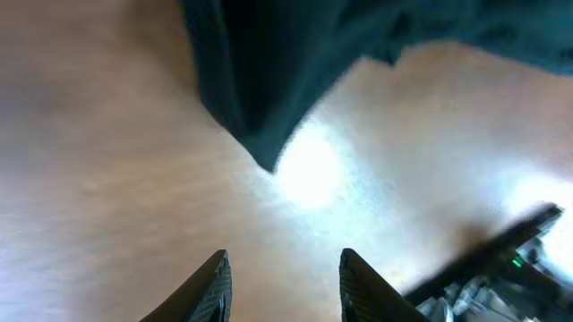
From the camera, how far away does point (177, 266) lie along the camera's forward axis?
156 mm

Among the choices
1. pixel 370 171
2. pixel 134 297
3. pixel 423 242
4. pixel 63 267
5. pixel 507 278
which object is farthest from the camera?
pixel 507 278

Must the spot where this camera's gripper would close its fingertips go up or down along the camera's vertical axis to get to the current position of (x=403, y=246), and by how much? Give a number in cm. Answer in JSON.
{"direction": "down", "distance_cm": 5.0}

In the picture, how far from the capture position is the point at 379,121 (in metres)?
0.18

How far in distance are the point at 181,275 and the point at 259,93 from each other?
0.11 metres

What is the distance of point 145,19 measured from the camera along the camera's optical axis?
0.10 m

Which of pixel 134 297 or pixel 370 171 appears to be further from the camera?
pixel 370 171

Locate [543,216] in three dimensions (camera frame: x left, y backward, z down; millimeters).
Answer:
(-441, -496, 94)

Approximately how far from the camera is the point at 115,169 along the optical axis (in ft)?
0.38

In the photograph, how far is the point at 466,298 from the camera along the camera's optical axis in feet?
1.28

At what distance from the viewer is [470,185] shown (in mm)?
296

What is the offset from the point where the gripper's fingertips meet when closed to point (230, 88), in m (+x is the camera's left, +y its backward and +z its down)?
(0.022, -0.023, -0.063)

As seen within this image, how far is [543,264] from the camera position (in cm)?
47.6

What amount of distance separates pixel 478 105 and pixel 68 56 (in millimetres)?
262

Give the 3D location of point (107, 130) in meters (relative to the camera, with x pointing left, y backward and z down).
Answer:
(0.067, -0.108, -0.012)

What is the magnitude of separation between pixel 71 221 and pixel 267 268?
0.12 meters

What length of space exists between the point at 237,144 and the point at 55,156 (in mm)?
70

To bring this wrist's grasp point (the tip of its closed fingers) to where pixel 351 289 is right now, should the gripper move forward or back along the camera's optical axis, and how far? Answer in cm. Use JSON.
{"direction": "back", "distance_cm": 1.7}

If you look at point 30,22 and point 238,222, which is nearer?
point 30,22

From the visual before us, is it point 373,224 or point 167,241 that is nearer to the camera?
point 167,241

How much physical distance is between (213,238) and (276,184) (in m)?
0.04

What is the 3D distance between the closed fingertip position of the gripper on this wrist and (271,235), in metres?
0.09

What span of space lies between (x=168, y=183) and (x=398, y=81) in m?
0.14

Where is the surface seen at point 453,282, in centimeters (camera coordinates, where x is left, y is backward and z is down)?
(-22.1, -38.3, 16.0)

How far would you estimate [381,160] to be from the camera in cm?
20.1

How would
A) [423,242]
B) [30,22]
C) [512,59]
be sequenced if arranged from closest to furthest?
[30,22], [512,59], [423,242]

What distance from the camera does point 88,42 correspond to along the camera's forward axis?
0.09m
